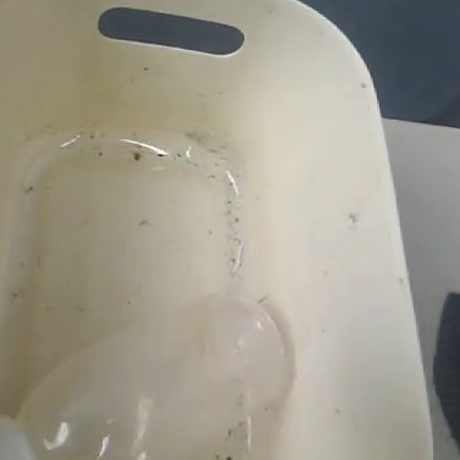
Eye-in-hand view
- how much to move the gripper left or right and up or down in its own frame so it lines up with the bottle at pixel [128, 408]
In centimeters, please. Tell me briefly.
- It's 3.9 centimeters left and 15.9 centimeters down.
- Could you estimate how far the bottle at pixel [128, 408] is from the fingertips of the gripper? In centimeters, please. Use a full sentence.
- The straight-line distance between the gripper tips and the bottle at pixel [128, 408] is 22.8 centimeters.
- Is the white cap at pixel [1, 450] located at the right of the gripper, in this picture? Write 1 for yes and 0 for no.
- 0
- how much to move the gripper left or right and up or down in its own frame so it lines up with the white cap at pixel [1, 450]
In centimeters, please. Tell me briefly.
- The gripper should go 9.1 centimeters left and 14.2 centimeters down.
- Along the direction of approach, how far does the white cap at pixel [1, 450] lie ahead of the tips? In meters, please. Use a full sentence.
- Ignoring sideways offset, the white cap at pixel [1, 450] is ahead of the fingertips along the gripper's pointing direction by 0.113 meters.
